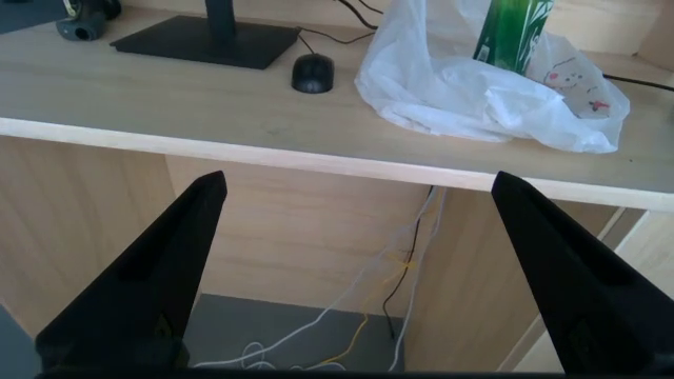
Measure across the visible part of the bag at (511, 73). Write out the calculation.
Real size ≈ 27.0 cm
Opposite edges: (365, 55), (616, 86)
Size in the image = √((616 - 365)² + (86 - 55)²) = 253 px
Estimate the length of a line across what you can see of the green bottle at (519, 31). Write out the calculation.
Real size ≈ 6.0 cm
Opposite edges: (484, 20), (538, 38)
Size in the image = √((538 - 484)² + (38 - 20)²) = 57 px
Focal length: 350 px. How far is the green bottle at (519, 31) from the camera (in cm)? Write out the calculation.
Distance from the camera = focal length · real size / size in the image = 350 · 6.0 / 57 = 36.8 cm
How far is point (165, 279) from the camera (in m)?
0.081
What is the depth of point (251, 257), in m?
1.084
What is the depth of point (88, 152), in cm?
63.3
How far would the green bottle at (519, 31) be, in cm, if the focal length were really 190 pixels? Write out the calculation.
Distance from the camera = focal length · real size / size in the image = 190 · 6.0 / 57 = 20.0 cm
